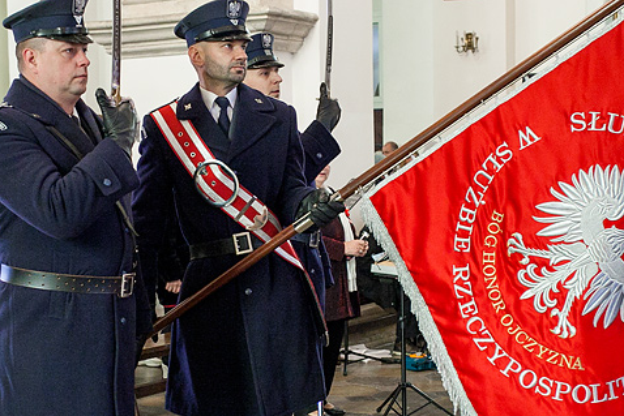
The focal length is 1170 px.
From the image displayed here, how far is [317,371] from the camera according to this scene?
348cm

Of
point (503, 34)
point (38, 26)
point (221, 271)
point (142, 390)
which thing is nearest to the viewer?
point (38, 26)

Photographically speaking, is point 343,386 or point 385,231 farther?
point 343,386

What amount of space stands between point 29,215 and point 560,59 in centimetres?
150

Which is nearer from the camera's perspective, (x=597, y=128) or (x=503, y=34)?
(x=597, y=128)

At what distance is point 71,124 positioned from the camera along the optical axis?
9.72 feet

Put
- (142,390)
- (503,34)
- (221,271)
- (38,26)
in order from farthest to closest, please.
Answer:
1. (503,34)
2. (142,390)
3. (221,271)
4. (38,26)

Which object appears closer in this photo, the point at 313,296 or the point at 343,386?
the point at 313,296

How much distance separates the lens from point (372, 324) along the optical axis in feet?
30.1

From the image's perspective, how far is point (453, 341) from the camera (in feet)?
10.7

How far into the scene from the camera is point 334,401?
639 centimetres

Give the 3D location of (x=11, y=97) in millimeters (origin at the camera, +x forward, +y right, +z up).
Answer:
(2933, -759, 280)

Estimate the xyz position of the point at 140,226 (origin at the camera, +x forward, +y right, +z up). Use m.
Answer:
(3.48, -0.52, -0.05)

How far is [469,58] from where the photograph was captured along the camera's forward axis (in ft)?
33.8

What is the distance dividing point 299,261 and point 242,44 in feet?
2.17

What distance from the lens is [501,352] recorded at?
3.22m

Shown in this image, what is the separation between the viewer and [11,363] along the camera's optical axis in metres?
2.87

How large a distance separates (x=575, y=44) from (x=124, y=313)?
1428 mm

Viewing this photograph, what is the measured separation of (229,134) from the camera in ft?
11.3

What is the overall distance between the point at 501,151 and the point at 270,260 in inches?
28.8

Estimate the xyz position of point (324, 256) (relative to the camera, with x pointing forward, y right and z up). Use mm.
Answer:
(4689, 49, -195)

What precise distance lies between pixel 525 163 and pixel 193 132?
37.3 inches

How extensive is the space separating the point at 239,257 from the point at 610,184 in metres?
1.06
